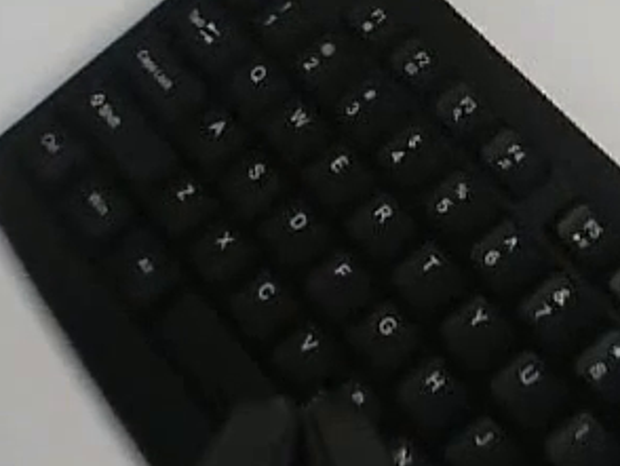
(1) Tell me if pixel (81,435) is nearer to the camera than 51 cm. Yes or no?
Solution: yes
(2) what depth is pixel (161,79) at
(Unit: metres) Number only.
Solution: 0.304
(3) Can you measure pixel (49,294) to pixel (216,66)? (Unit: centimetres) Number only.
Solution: 8.2
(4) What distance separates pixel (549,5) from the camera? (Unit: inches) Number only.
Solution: 12.4
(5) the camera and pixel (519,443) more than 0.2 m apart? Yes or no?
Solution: yes
